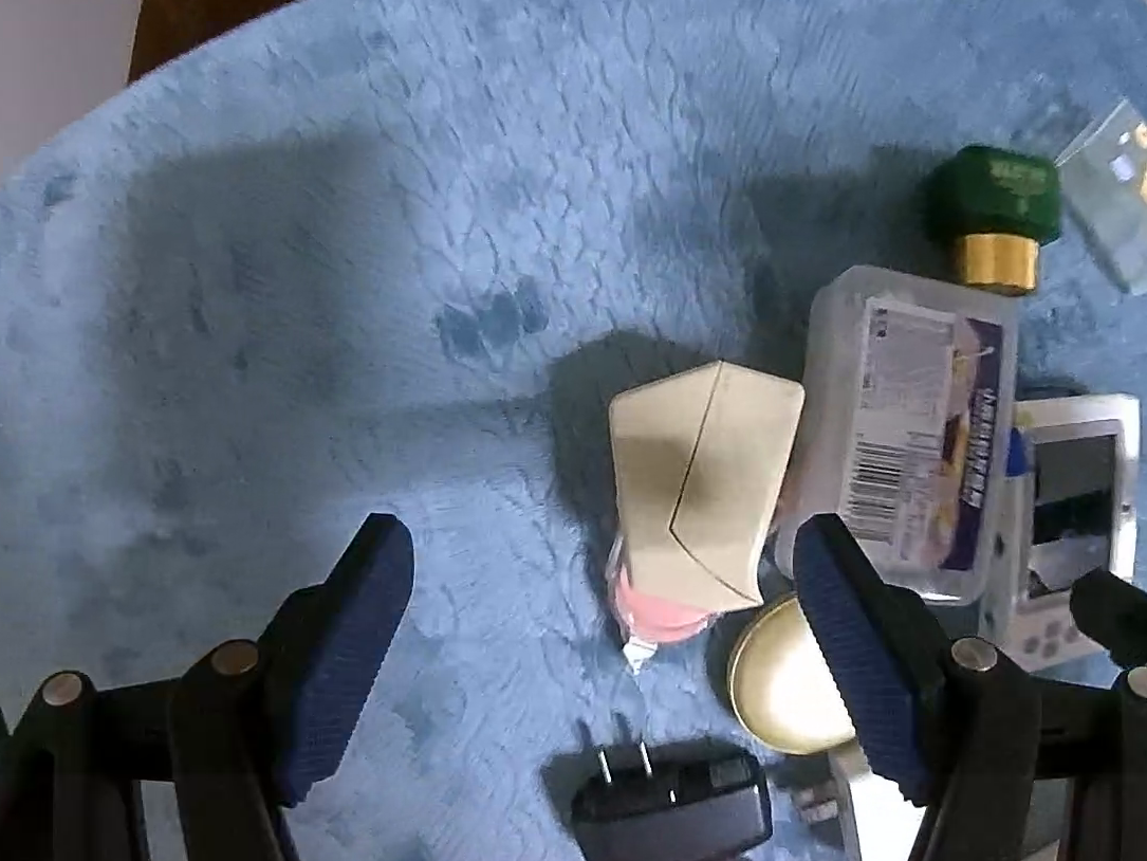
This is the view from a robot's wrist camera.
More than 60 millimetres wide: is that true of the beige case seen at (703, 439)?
no

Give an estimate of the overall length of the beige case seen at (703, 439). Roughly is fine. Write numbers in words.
fifty-seven millimetres

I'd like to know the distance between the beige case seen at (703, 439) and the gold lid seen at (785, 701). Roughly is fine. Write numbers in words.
eighty-five millimetres

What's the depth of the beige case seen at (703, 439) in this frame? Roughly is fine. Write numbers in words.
one hundred forty-nine millimetres

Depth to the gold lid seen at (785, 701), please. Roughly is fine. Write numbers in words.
one hundred sixty-one millimetres

